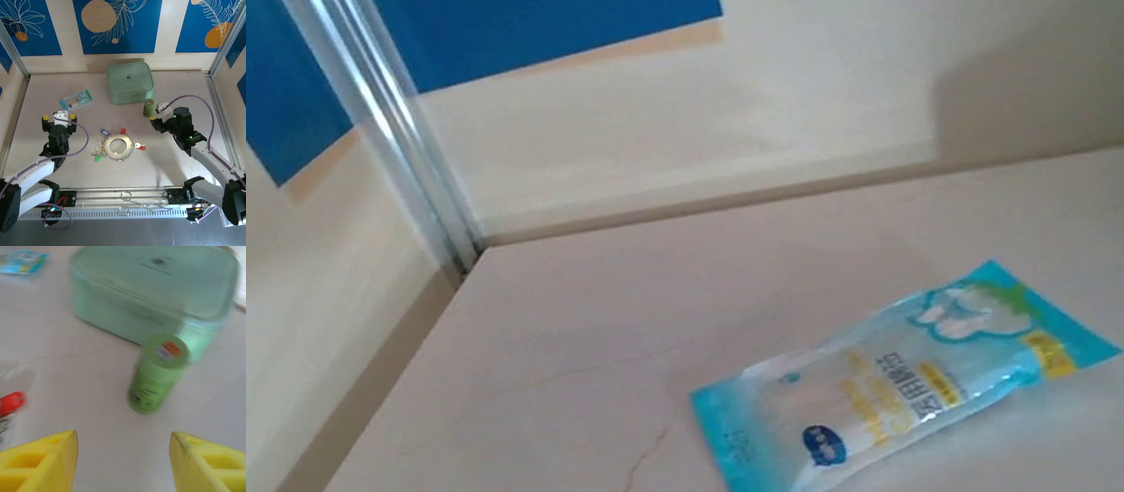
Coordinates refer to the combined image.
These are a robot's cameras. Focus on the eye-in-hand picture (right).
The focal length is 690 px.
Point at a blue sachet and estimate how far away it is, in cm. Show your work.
Location: (902, 386)
Endpoints: (717, 466), (1051, 302)
Size in the image = √((1051 - 717)² + (466 - 302)²) = 372 px
Real size ≈ 17.7 cm
Distance from the camera = focal length × real size / size in the image = 690 × 17.7 / 372 = 32.8 cm
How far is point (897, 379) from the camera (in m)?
0.312
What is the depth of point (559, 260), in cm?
53.7
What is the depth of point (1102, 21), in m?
0.425
